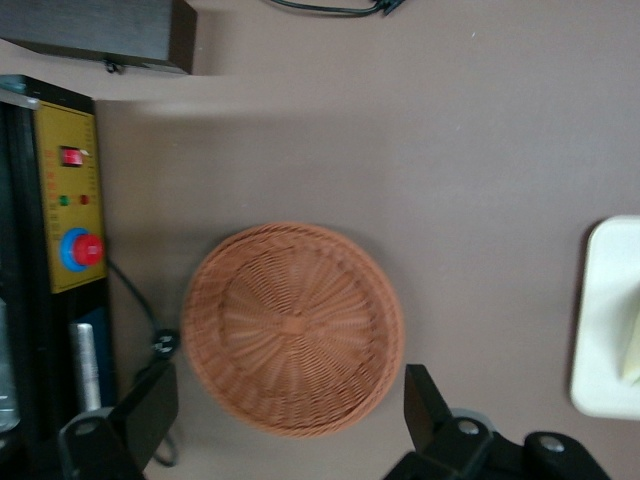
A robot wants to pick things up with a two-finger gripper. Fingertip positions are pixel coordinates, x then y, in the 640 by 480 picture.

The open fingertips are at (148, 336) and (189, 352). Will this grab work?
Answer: No

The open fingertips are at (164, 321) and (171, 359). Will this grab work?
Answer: Yes

